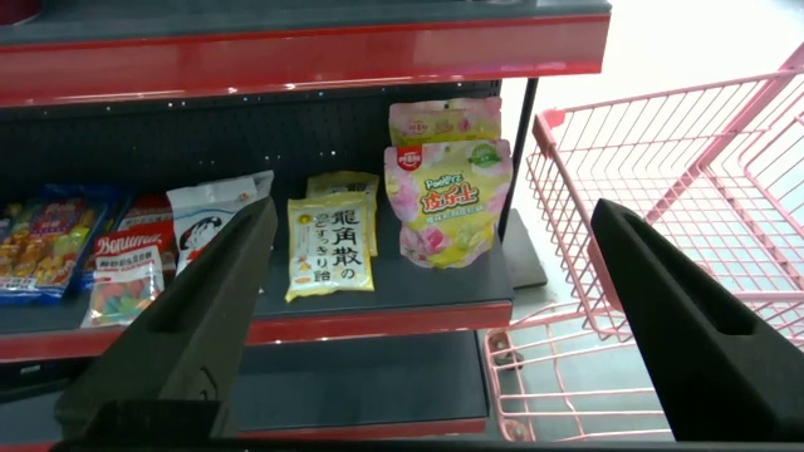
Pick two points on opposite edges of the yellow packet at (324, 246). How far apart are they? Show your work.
Physical span ≈ 12.0 cm
Opposite edges: (290, 248), (366, 244)
Span in the image = sqrt((366 - 290)^2 + (248 - 244)^2) = 76 px
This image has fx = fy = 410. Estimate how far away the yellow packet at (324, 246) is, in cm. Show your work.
Distance = focal length * physical span / span in the image = 410 * 12.0 / 76 = 64.7 cm
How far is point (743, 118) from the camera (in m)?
0.602
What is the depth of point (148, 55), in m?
0.273
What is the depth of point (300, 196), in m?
0.742
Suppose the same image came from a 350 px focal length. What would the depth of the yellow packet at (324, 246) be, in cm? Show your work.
Distance = focal length * physical span / span in the image = 350 * 12.0 / 76 = 55.3 cm
